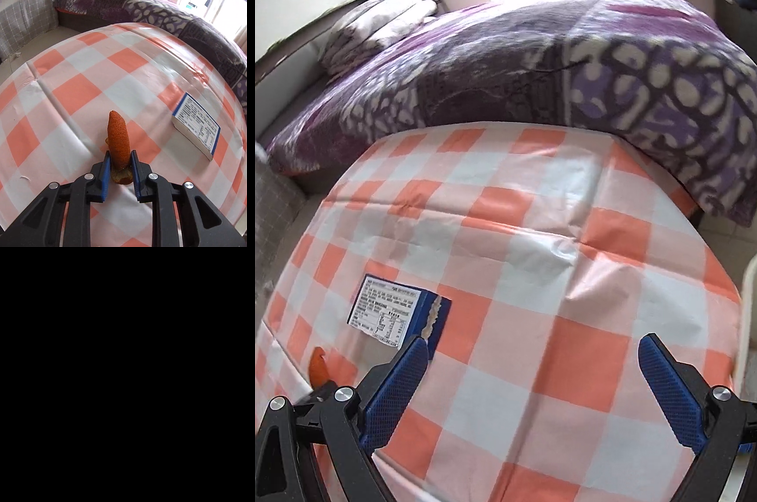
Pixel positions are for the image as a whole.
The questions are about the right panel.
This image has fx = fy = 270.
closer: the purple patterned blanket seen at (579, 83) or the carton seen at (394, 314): the carton
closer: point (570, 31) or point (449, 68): point (570, 31)
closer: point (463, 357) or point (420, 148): point (463, 357)
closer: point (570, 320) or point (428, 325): point (570, 320)
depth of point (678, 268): 7.4 inches
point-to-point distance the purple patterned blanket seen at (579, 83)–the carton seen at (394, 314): 13.1 inches
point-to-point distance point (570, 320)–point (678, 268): 4.0 inches
